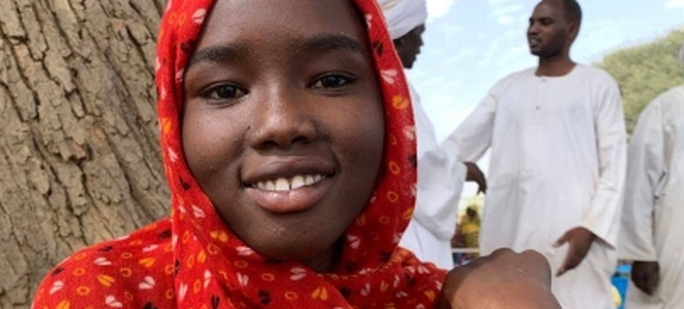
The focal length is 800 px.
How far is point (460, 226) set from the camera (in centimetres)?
985

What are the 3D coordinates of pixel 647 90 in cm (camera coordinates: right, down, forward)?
(981, -205, 2608)

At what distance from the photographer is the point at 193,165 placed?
1074mm

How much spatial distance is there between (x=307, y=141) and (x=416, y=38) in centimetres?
300

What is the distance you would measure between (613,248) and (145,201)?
10.3ft

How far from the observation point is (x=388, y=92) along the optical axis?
113 cm

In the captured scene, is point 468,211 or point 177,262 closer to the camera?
point 177,262

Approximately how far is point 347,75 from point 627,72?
2807cm

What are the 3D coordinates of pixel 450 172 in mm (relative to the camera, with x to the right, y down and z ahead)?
(483, 80, 3598)

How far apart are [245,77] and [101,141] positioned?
0.93 meters

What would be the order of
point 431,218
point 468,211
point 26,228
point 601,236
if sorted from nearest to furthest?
point 26,228 < point 431,218 < point 601,236 < point 468,211

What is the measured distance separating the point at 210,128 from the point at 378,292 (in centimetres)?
36

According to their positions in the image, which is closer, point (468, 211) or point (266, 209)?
point (266, 209)

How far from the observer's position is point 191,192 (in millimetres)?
1068

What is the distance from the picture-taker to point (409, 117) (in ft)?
3.76

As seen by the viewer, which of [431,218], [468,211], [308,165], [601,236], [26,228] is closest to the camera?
[308,165]

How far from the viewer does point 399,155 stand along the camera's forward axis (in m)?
1.14

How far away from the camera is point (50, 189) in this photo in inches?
70.2

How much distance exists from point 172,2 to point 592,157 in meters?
3.63

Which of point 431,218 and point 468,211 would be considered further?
point 468,211

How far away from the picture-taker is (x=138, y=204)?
1862mm

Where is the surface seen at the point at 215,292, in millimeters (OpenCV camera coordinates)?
(-173, 189, 1085)

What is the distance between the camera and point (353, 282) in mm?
1149
